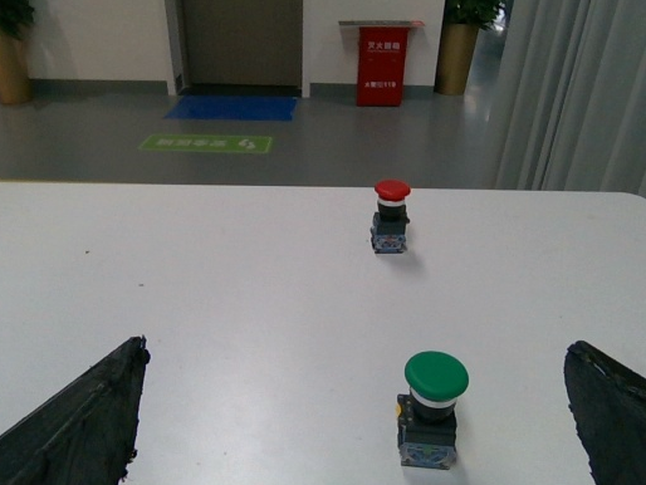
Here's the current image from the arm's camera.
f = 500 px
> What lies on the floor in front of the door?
A blue mat
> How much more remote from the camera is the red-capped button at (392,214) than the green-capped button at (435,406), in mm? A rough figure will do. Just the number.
239
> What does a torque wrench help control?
How tightly a bolt is turned
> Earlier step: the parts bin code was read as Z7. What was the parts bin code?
The parts bin code was Z7.
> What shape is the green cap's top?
Round, like a disc
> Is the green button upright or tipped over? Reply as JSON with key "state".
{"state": "upright"}
